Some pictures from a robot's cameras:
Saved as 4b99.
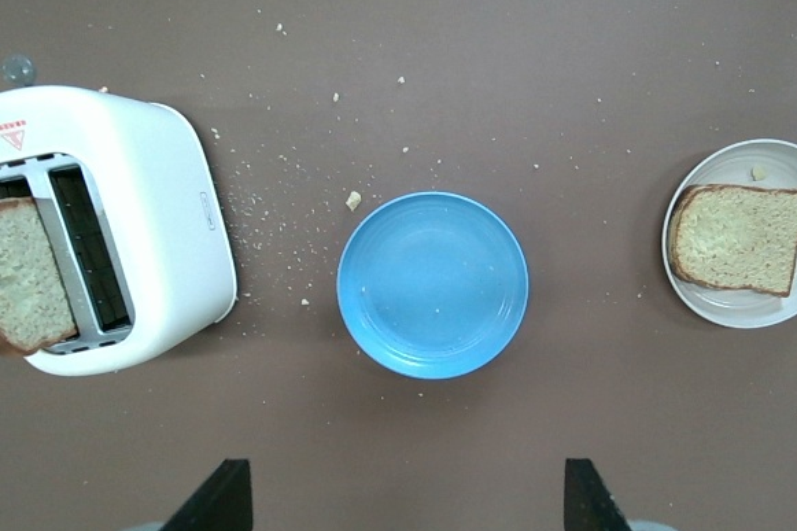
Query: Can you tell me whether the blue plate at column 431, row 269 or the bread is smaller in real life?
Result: the bread
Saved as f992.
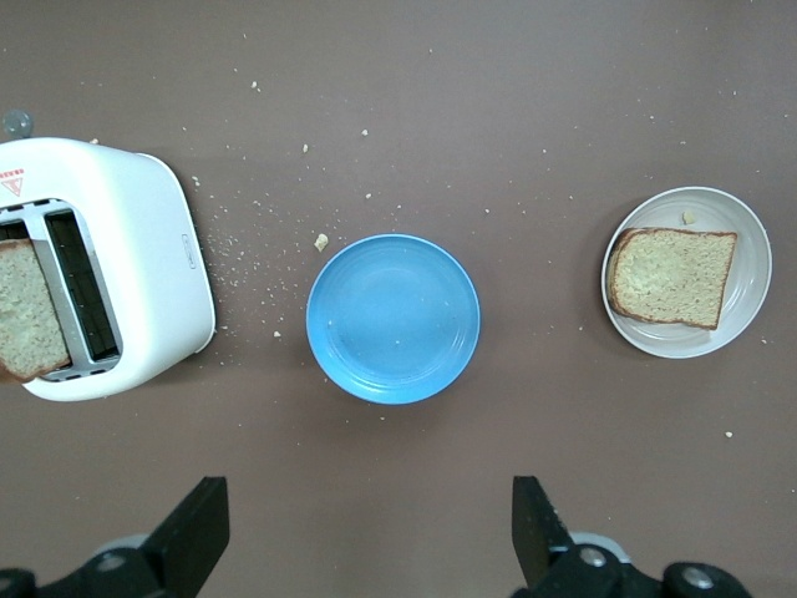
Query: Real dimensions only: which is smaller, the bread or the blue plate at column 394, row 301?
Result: the bread
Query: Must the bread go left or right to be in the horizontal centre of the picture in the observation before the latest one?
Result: left
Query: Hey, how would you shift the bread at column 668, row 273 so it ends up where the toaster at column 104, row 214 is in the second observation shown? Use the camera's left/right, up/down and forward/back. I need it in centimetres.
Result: left: 54.6 centimetres, then up: 3.8 centimetres, then back: 15.2 centimetres
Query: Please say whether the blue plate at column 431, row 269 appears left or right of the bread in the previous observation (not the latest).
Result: left
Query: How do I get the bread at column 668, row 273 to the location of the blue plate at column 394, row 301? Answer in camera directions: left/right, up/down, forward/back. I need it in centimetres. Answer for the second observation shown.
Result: left: 31.1 centimetres, then down: 3.2 centimetres, then forward: 1.9 centimetres
